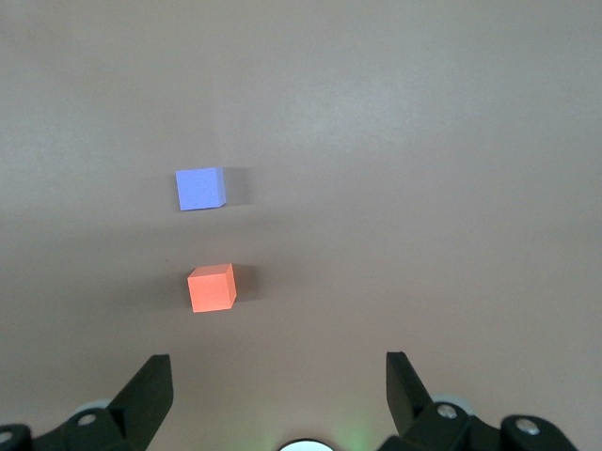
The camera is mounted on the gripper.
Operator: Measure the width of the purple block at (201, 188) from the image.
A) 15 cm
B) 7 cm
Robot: B)
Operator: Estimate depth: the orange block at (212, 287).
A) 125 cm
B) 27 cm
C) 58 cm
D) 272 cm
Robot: C)
